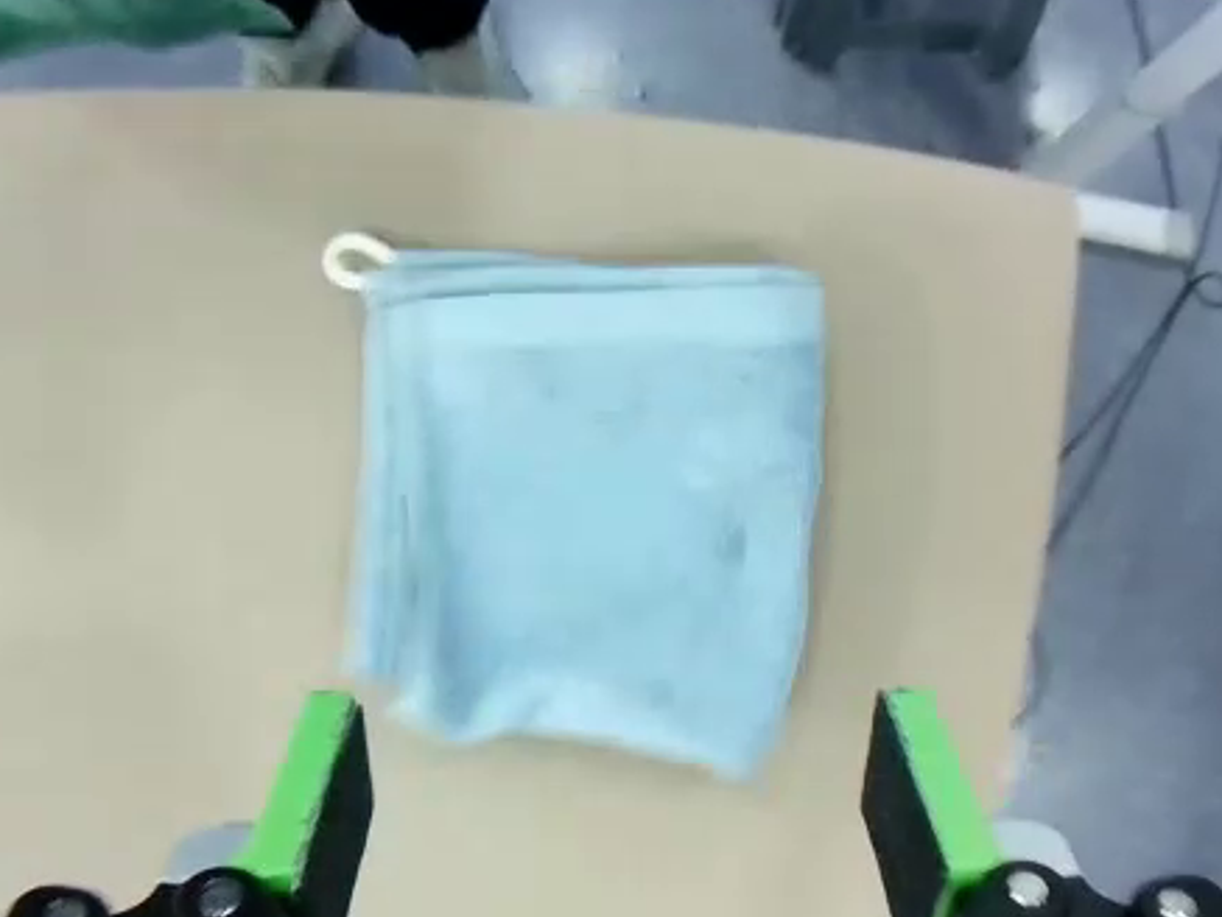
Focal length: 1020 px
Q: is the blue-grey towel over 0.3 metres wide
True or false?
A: false
